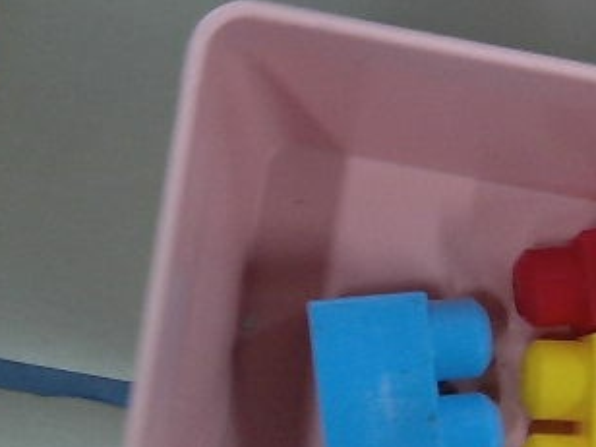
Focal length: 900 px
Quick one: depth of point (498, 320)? 31.6 centimeters
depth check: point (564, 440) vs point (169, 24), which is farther point (169, 24)
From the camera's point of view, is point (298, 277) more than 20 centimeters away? yes
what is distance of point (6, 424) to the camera 32.2 centimeters
